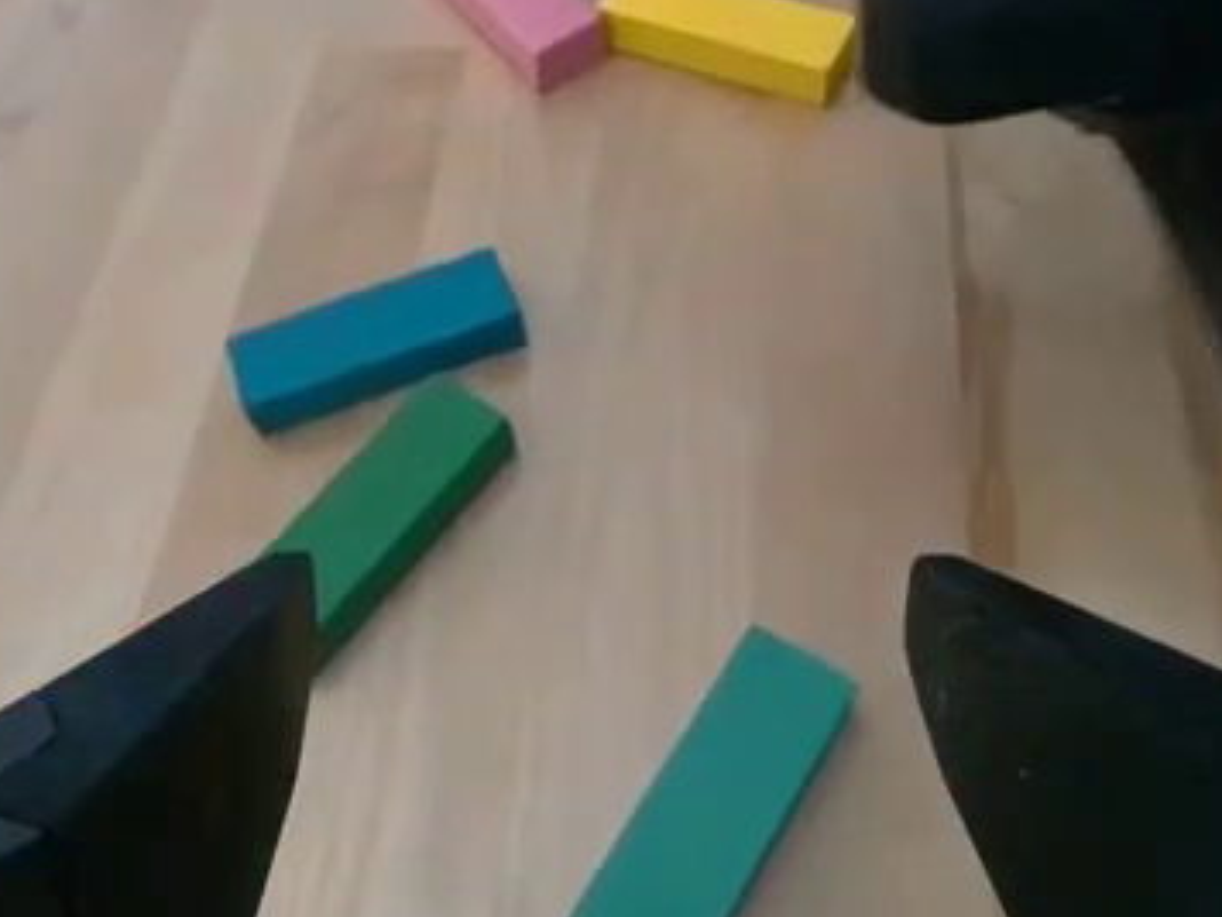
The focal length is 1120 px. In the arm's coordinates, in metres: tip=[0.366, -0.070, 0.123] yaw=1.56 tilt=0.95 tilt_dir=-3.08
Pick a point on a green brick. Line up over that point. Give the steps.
Green brick: at (671, 884)
Going straight down, the gripper lands at: (627, 878)
Gap right in the image: about 0.007 m
Gap up in the image: about -0.002 m
Image right, in the arm's axes = (cos(yaw), sin(yaw)) = (cos(1.56), sin(1.56)) = (0.011, 1.000)
Image up, in the arm's axes = (-sin(yaw), cos(yaw)) = (-1.000, 0.011)
Move = gap right * image right + gap up * image up = 0.007 * (0.011, 1.000) + (-0.002) * (-1.000, 0.011) = (0.002, 0.007) m
Goal = tip + move = (0.366, -0.070) + (0.002, 0.007) = (0.368, -0.063) m
Length of the move = sqrt(0.002^2 + 0.007^2) = 0.007 m
Lined up already (within 0.02 m)? 0.007 < 0.02, so yes
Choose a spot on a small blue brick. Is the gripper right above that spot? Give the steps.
Small blue brick: at (423, 324)
Going straight down, the gripper lands at: (627, 878)
Gap right in the image: about -0.043 m
Gap up in the image: about 0.130 m
Image right, in the arm's axes = (cos(yaw), sin(yaw)) = (cos(1.56), sin(1.56)) = (0.011, 1.000)
Image up, in the arm's axes = (-sin(yaw), cos(yaw)) = (-1.000, 0.011)
Move = gap right * image right + gap up * image up = -0.043 * (0.011, 1.000) + 0.130 * (-1.000, 0.011) = (-0.130, -0.042) m
Goal = tip + move = (0.366, -0.070) + (-0.130, -0.042) = (0.236, -0.112) m
Length of the move = sqrt((-0.130)^2 + (-0.042)^2) = 0.137 m
Lined up (within 0.02 m)? 0.137 >= 0.02, so no
